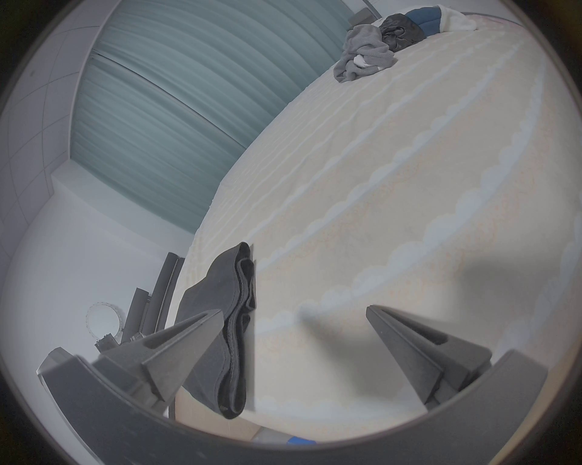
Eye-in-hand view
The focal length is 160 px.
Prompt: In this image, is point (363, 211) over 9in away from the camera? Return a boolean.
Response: False

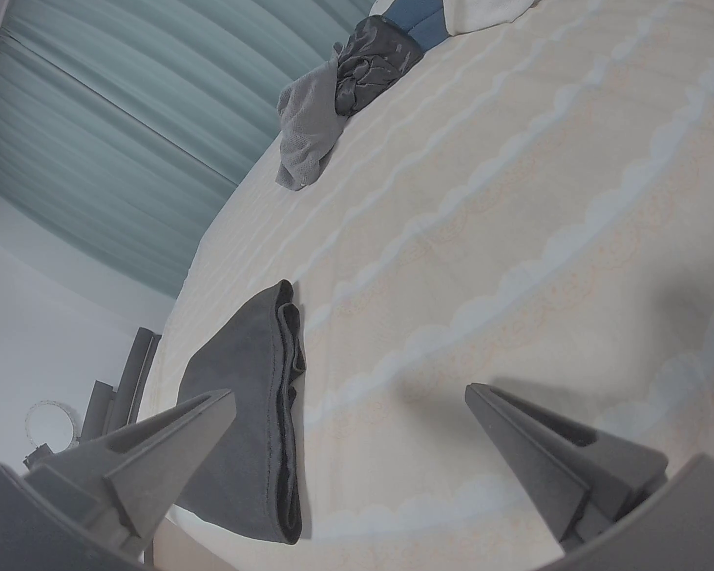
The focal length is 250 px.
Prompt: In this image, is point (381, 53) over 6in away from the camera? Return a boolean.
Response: True

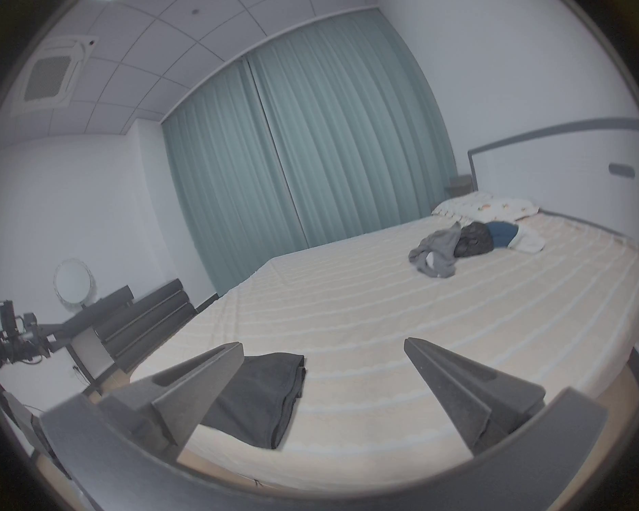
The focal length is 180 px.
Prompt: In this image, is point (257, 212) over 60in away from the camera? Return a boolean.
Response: True

